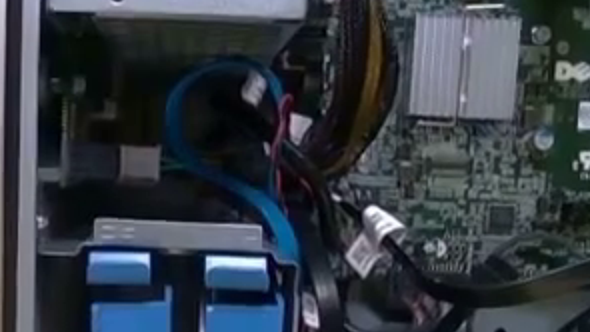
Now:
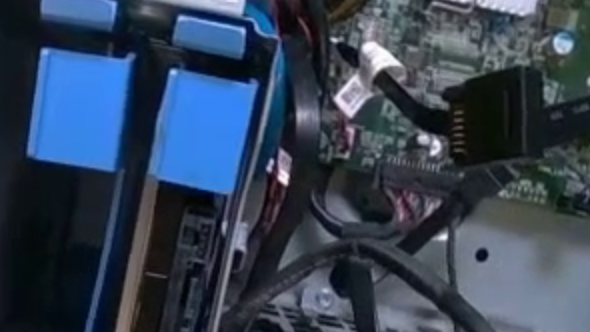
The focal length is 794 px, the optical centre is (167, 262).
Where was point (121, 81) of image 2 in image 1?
[164, 320]
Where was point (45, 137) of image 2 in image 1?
out of view
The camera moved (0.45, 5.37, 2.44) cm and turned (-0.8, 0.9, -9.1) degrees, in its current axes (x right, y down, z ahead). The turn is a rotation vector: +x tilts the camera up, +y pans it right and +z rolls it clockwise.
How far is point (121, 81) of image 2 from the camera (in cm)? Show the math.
Same point in image 1: (164, 320)
Lens distortion: small
Without the rotation = (164, 320) rotated by (0.8, -0.9, 9.1) degrees = (143, 307)
Disparity in y = 307 - 81 = 226 px
Pixels from centre = 307 - 262 = 45 px
Depth = (focal length * move down - pixels from centre * move ahead) / disparity = (794 * 5.37 - 45 * 2.44) / 226 = (4263.78 - 109.8) / 226 = 4153.98 / 226 = 18.4 cm
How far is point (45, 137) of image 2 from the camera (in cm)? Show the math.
Same point in image 1: out of view, so can't triangulate
Depth by eye ~ 18.5 cm
